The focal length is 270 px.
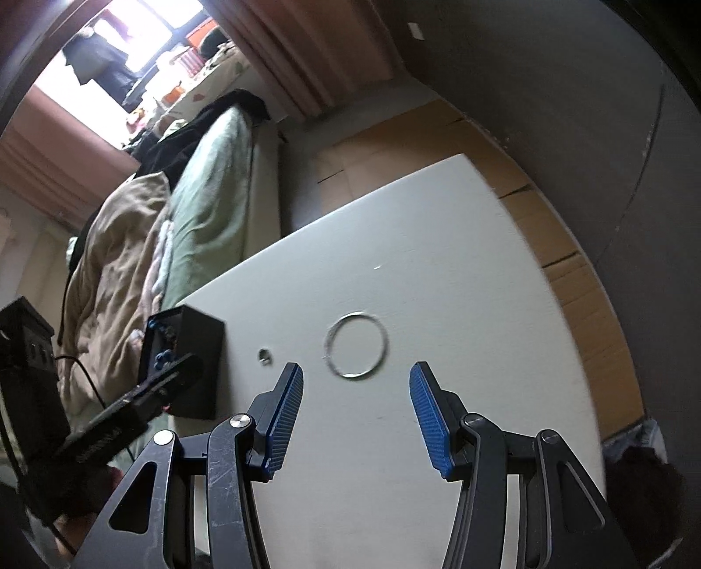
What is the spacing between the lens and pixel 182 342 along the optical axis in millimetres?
225

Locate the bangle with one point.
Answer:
(357, 345)

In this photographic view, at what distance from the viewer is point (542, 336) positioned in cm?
14.1

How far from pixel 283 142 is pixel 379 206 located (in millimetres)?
1395

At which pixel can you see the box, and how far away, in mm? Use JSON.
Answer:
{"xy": [203, 347], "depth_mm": 249}

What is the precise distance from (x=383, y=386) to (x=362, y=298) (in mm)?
72

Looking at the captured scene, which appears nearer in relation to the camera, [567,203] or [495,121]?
[567,203]

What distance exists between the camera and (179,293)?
398 mm

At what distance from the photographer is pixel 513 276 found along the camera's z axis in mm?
163

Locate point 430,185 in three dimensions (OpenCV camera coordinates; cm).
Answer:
(6.9, -10.5, 22.3)

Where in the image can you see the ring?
(264, 356)

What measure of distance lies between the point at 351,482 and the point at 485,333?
141 millimetres

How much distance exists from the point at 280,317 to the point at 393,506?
0.619ft

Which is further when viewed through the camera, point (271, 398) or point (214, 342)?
point (214, 342)

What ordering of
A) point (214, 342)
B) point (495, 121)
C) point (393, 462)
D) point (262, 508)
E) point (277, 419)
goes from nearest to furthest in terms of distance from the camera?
point (277, 419), point (393, 462), point (262, 508), point (214, 342), point (495, 121)

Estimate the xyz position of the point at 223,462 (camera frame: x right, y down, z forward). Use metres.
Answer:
(-0.035, 0.043, 0.056)

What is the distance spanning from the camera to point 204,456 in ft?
0.204

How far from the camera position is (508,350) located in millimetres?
150

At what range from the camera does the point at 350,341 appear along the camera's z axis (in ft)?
0.678

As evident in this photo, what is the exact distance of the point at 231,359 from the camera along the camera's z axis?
260mm
